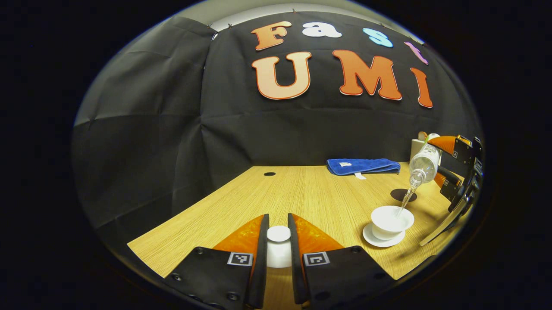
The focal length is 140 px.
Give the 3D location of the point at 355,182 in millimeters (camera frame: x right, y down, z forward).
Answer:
(304, 110, 463)

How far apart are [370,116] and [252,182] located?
25.84 inches

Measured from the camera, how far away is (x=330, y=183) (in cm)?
49.2

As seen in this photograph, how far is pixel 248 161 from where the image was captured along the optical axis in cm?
77.5

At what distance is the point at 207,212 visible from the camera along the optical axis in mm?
299

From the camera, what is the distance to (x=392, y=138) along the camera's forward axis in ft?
1.738

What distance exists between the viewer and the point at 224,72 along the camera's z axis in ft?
1.946

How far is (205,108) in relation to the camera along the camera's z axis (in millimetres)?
635

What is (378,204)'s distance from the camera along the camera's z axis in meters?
0.283

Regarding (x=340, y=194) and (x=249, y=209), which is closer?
(x=249, y=209)

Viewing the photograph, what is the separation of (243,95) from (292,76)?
27.3 cm

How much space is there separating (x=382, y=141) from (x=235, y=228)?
2.493 ft

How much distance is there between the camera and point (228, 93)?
0.633 metres

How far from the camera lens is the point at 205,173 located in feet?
2.237

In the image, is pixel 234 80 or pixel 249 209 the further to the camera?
pixel 234 80

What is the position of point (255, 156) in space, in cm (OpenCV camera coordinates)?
(-11.5, -0.7, 75.3)

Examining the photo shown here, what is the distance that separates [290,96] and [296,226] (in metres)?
0.645

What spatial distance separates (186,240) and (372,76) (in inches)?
37.59

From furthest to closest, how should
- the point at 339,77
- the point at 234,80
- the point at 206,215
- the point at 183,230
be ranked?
the point at 234,80 > the point at 339,77 > the point at 206,215 > the point at 183,230

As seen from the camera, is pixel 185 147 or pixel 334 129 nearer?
pixel 185 147

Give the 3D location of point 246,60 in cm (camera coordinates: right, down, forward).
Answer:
(-16.9, -61.6, 57.5)

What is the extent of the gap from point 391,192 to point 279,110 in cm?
62.2

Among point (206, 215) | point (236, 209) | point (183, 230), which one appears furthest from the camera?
point (236, 209)
